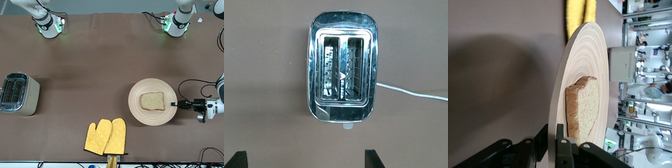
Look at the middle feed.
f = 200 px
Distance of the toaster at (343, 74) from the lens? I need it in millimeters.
444 mm
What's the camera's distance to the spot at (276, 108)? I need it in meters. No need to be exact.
0.63 m
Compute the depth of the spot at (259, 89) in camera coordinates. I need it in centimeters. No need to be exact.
62 cm
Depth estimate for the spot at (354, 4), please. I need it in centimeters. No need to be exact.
60 cm
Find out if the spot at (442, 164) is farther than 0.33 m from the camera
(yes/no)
Yes
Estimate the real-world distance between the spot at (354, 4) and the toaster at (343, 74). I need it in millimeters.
274 mm
